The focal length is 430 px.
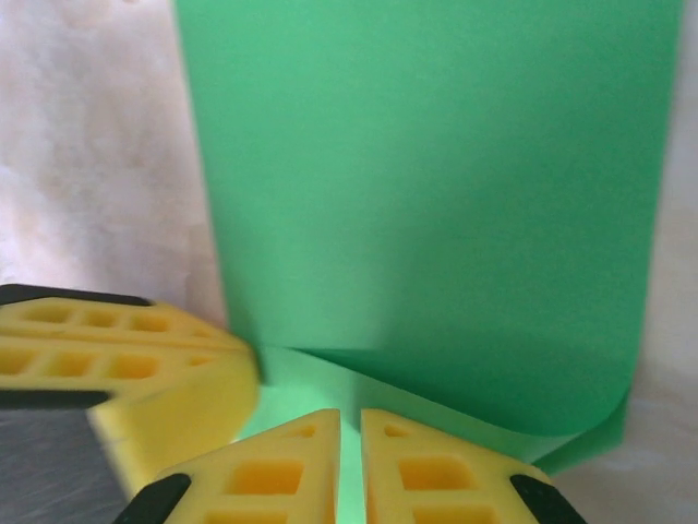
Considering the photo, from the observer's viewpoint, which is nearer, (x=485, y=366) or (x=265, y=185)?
(x=485, y=366)

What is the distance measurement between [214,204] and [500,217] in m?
0.074

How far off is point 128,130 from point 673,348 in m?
0.141

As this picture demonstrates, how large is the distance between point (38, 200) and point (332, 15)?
162 millimetres

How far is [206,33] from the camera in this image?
0.098 metres

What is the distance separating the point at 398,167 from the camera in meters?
0.077

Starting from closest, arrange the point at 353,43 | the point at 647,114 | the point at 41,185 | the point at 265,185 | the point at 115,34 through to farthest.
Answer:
the point at 647,114, the point at 353,43, the point at 265,185, the point at 115,34, the point at 41,185

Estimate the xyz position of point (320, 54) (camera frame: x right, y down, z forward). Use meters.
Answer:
(-0.006, -0.040, 0.080)

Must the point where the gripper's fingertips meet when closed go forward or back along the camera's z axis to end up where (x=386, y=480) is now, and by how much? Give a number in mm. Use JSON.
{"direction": "back", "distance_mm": 32}

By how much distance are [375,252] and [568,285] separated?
35 mm

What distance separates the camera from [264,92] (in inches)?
3.58

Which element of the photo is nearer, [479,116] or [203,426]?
[479,116]

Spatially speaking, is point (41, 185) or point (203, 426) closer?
point (203, 426)

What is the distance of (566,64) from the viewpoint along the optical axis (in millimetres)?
58

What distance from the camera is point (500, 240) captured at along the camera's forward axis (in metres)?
0.069

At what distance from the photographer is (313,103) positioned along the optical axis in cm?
8.4

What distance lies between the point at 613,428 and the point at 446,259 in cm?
3.8

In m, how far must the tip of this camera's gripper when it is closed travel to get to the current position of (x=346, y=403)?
0.006

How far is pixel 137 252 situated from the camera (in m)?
0.141

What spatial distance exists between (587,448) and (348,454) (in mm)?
52

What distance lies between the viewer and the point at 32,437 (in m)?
0.070

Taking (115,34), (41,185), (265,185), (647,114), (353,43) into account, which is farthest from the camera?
(41,185)

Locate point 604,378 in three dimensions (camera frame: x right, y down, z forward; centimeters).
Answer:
(3.9, 1.7, 6.6)

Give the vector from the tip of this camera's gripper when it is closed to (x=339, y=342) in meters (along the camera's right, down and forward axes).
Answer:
(-0.003, -0.019, 0.002)

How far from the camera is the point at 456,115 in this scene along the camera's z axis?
6.8cm

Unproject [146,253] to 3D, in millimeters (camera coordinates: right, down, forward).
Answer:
(-66, -4, 138)

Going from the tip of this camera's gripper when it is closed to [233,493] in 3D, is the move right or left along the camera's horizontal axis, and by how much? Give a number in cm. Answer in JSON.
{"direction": "left", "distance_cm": 1.8}
